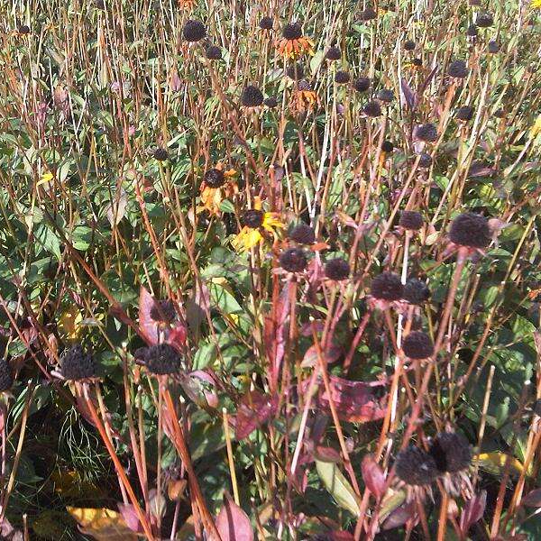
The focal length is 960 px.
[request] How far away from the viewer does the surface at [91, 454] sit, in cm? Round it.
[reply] About 59cm.
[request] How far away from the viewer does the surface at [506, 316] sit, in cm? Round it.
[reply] About 63cm.
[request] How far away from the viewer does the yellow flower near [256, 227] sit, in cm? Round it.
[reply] About 54cm.
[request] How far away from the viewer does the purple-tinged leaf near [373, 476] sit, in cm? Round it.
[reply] About 44cm.
